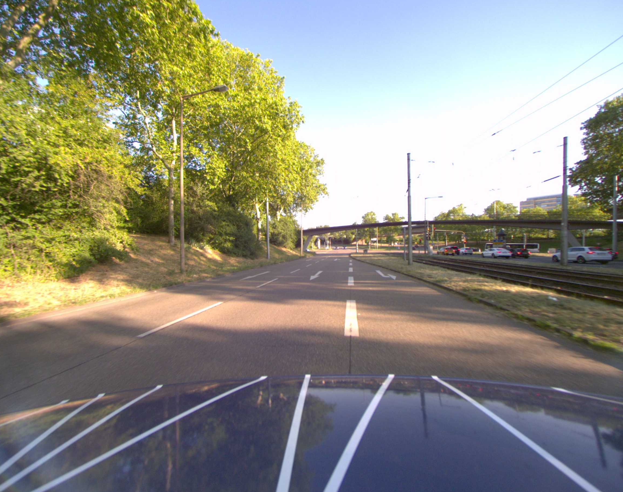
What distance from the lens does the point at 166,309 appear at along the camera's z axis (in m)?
7.27

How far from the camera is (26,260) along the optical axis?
28.1 feet

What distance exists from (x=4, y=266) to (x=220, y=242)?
53.2 feet

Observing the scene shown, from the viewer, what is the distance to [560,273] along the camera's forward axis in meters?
13.7

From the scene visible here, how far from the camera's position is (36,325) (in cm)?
598

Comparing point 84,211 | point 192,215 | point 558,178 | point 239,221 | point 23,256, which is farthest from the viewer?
point 239,221

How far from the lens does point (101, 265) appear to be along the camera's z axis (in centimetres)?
1191

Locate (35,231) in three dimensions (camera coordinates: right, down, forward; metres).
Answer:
(-10.15, -0.53, 8.96)

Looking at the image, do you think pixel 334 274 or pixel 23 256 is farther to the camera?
pixel 334 274

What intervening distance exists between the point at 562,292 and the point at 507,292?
9.64 ft

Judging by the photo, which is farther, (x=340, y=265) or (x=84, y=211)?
(x=340, y=265)

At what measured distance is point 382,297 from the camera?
833 centimetres

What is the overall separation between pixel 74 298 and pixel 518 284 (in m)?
17.6

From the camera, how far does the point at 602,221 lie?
37819mm

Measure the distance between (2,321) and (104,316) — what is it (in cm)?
197

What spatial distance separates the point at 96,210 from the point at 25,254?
346 cm

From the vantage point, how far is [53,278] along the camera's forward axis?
29.3ft

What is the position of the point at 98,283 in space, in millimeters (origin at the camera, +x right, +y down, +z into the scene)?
(-8845, 1555, 10064)

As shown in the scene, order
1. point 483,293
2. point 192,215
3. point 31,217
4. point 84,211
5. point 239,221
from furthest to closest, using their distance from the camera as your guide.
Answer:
point 239,221, point 192,215, point 84,211, point 31,217, point 483,293

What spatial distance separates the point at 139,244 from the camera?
54.9ft

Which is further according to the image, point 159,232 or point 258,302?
point 159,232

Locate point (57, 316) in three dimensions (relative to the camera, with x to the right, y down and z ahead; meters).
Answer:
(-6.86, 1.89, 6.54)

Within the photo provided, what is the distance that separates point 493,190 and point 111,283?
67.4 meters
